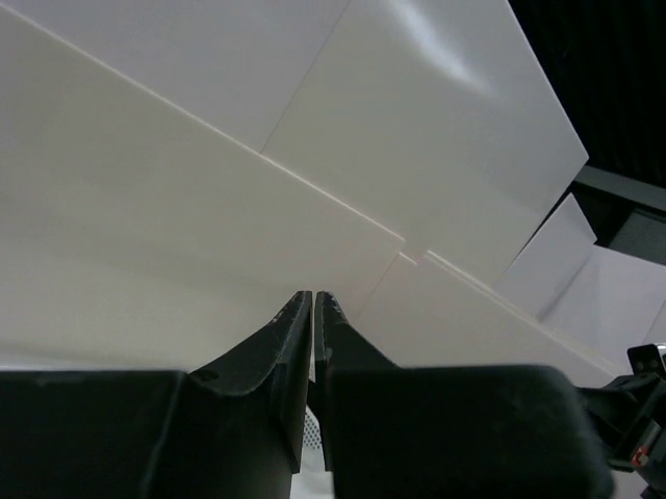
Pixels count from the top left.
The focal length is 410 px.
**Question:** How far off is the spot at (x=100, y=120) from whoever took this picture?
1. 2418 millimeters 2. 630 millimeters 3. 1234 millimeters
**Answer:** 2.

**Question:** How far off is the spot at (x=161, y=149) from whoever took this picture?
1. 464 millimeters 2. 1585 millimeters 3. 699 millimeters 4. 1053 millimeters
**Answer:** 3.

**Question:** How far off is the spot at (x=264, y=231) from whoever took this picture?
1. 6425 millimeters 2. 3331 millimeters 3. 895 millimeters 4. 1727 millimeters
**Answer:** 3.

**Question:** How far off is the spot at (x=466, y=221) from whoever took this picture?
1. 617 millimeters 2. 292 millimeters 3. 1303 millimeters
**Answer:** 3.

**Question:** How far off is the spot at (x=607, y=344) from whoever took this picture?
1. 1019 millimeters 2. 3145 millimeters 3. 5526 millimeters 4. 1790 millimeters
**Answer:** 4.

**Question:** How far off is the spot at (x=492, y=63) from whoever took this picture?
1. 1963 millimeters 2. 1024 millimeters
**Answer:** 2.

